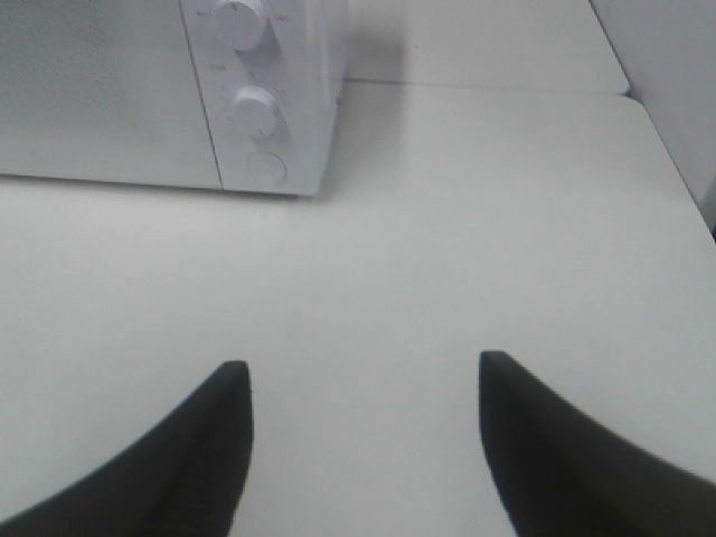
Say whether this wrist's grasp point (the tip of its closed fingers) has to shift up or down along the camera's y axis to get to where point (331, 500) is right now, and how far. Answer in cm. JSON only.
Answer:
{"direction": "down", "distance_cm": 12.4}

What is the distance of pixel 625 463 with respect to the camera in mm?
76

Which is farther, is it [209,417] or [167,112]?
[167,112]

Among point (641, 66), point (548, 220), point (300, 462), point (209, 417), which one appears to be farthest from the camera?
point (641, 66)

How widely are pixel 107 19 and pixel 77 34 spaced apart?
3.0 centimetres

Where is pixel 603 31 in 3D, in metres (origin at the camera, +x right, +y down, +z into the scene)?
(0.342, -0.303, 0.790)

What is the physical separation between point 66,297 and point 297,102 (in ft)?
0.802

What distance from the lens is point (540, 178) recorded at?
565mm

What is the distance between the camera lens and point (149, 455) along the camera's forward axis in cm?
8.0

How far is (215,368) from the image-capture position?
41.1 cm

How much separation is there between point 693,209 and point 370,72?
0.395 meters

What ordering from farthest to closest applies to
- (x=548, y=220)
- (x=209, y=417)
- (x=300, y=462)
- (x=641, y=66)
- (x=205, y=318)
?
(x=641, y=66)
(x=548, y=220)
(x=205, y=318)
(x=300, y=462)
(x=209, y=417)

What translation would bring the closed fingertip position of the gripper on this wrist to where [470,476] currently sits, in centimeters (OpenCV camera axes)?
(7.1, 11.3, 23.7)

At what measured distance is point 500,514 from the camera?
1.120ft

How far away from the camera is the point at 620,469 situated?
0.074 m

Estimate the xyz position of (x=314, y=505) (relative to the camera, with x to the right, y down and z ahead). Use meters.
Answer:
(-0.027, 0.157, 0.345)

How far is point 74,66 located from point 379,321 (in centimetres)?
31.5

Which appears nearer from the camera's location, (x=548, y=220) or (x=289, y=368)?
(x=289, y=368)

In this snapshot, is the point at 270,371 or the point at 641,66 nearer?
the point at 270,371

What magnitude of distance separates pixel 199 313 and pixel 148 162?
161 mm

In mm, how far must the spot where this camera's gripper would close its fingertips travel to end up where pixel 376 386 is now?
288

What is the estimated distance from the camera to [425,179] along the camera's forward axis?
562mm

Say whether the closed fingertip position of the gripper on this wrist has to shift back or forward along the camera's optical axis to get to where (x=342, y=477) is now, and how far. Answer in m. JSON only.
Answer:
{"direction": "forward", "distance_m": 0.236}

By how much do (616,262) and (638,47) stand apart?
35.0 cm

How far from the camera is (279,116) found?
46.5 cm

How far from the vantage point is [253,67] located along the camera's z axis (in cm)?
43.6

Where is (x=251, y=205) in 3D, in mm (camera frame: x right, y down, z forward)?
(-103, -41, 537)
